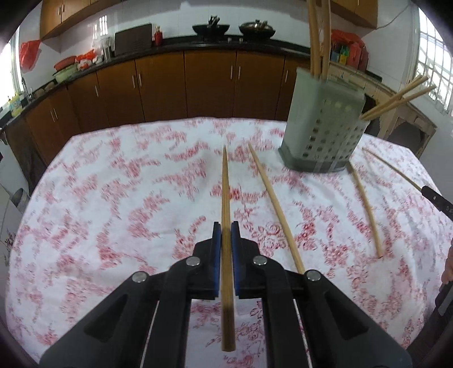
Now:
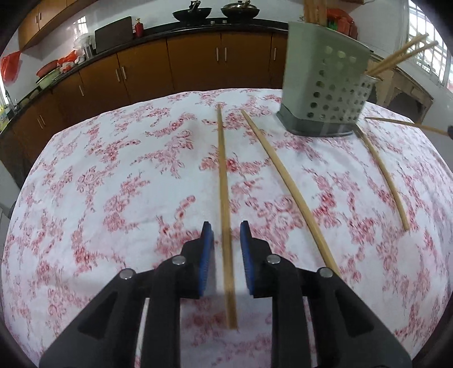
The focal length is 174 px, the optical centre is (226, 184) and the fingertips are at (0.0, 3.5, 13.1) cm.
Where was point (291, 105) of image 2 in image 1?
[290, 145]
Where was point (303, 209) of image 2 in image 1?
[287, 234]
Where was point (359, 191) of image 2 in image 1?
[338, 222]
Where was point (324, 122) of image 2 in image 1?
[317, 161]
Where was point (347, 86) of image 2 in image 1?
[341, 131]
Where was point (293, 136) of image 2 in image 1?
[289, 171]
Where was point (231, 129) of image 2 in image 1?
[238, 161]
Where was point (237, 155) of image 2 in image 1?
[241, 186]
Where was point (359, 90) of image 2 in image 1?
[352, 134]
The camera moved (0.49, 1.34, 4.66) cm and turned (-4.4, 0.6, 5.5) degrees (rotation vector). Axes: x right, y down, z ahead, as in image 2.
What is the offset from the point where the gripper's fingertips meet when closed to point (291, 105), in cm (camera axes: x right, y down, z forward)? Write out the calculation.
Match in image 1: (290, 145)
Lens distortion: too large to triangulate
Estimated depth: about 19.6 cm
Right of the camera: about 8.3 cm
Down from the camera: about -10.2 cm
Offset = (right, down, depth) - fingertips = (8.3, -10.2, 19.6) - (0.0, 3.5, 13.1) = (8.3, -13.7, 6.5) cm
Between the fingers? no
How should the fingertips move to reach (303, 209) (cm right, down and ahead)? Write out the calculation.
Match in image 1: (287, 234)
Lens distortion: small
Without the rotation = (287, 234) rotated by (4.4, -0.6, -5.5) degrees = (288, 214)
Disparity in x = 288 - 303 = -15 px
Pixels from centre = 288 - 226 = 62 px
Depth = (focal length * move right - pixels from centre * move ahead) / disparity = (174 * 0.49 - 62 * 4.66) / (-15) = (85.26 - 288.92) / (-15) = -203.66 / (-15) = 13.6 cm
Right of the camera: about 6.5 cm
Down from the camera: about 2.1 cm
Offset = (right, down, depth) - fingertips = (6.5, 2.1, 13.6) - (0.0, 3.5, 13.1) = (6.5, -1.4, 0.5) cm
Between the fingers? no
